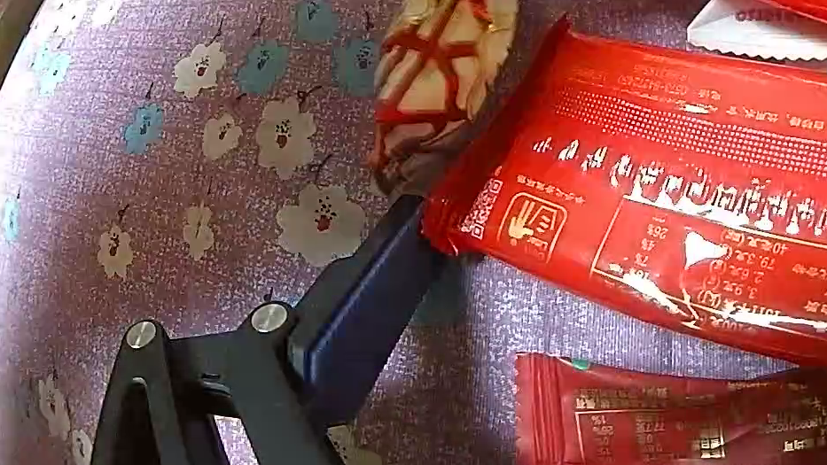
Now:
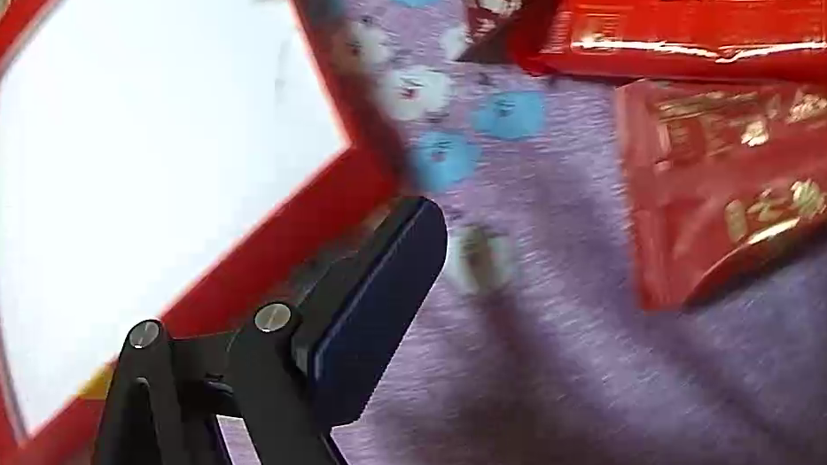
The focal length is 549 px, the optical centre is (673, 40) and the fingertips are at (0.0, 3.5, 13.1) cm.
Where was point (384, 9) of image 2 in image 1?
[323, 90]
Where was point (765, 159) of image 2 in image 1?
out of view
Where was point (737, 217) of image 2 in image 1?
out of view
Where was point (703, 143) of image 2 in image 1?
[633, 448]
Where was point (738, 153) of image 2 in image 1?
out of view
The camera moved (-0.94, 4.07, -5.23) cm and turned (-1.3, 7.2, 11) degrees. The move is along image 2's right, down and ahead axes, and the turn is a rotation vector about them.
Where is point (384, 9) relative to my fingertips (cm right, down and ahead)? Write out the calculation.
Match in image 1: (323, 90)
Lens distortion: too large to triangulate
Depth ≈ 16.8 cm
Right of the camera ≈ -9.8 cm
Down from the camera ≈ -1.1 cm
From the fingertips = (right, down, depth) − fingertips = (-9.8, -1.1, 16.8) − (0.0, 3.5, 13.1) = (-9.8, -4.6, 3.7) cm
Would the fingertips close on that exact spot? no
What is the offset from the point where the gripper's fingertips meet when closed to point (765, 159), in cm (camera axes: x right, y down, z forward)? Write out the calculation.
Match in image 1: out of view, so can't triangulate
Depth ≈ 11.9 cm
Right of the camera ≈ 2.1 cm
Down from the camera ≈ 2.7 cm
From the fingertips = (right, down, depth) − fingertips = (2.1, 2.7, 11.9) − (0.0, 3.5, 13.1) = (2.1, -0.8, -1.2) cm
Would the fingertips close on that exact spot? maybe
